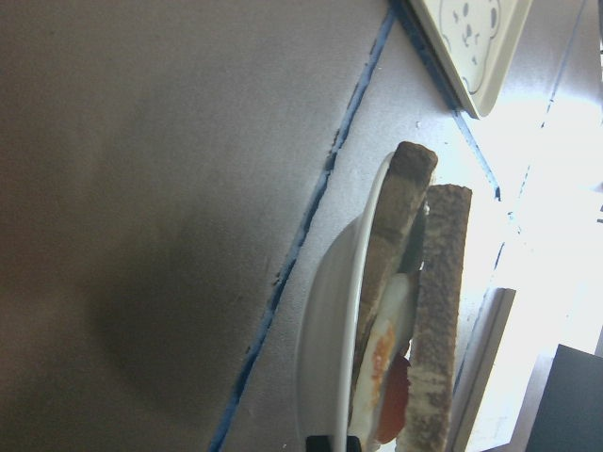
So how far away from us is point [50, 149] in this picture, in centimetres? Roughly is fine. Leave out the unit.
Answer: 15
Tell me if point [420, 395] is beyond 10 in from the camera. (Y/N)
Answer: N
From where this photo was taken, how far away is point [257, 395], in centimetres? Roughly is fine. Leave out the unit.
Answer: 26
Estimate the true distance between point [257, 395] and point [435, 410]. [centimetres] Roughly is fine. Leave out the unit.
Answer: 13
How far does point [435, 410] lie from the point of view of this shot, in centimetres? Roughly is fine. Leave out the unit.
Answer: 16
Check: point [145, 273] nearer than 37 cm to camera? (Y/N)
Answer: Y
